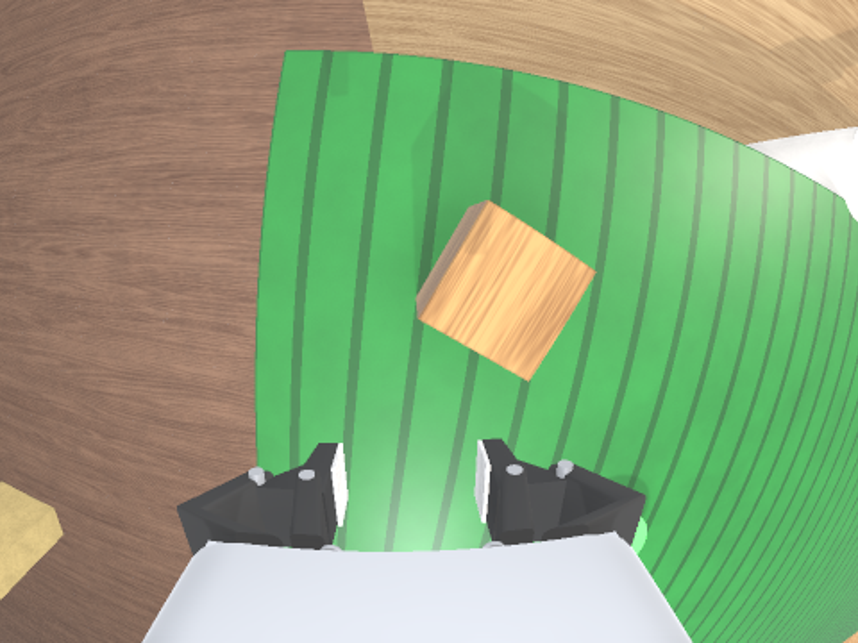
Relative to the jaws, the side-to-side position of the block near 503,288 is 3.9 cm right.
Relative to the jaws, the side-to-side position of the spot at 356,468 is 3.3 cm left.
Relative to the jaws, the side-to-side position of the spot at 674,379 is 18.2 cm right.
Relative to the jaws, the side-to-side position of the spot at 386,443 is 1.3 cm left.
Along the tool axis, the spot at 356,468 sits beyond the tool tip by 11.1 cm.
